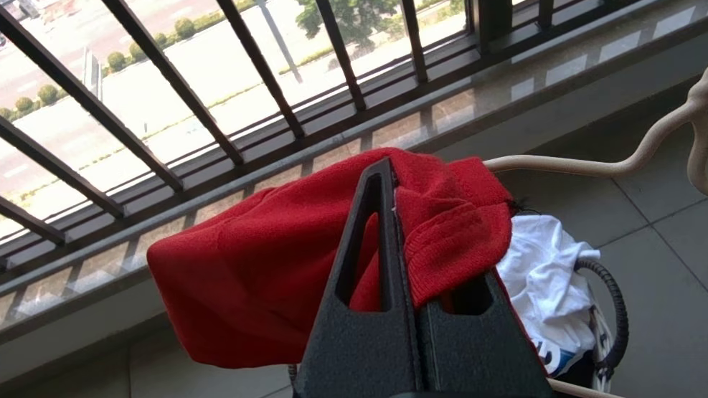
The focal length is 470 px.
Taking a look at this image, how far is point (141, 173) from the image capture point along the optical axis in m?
0.892

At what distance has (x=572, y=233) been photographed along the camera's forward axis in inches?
39.46

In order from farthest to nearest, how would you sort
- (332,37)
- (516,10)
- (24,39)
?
(516,10) > (332,37) > (24,39)

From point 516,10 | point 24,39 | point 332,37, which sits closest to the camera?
point 24,39

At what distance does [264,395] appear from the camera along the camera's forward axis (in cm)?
98.2

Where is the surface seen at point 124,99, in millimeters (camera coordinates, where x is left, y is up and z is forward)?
(370, 160, 747)

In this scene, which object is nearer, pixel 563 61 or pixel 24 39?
pixel 24 39

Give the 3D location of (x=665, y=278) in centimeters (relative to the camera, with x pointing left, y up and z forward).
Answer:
(-61.2, -15.7, 90.5)

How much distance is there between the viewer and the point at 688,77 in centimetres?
103.5

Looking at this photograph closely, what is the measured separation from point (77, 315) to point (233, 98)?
1.861 feet

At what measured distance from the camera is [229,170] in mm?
887

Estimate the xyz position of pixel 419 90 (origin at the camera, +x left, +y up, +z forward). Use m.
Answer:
(-0.125, 0.205, 0.882)

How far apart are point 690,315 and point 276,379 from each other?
82.4 centimetres

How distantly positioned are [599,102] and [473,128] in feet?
1.043

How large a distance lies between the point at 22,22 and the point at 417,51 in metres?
0.584

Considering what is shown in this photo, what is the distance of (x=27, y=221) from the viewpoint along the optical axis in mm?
826

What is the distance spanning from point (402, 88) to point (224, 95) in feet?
1.073

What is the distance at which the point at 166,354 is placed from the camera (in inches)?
42.82

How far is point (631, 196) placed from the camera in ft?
3.300

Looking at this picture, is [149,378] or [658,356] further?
[149,378]

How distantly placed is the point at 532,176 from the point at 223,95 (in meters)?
0.722

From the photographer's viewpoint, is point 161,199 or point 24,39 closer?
point 24,39

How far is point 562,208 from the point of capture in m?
1.036
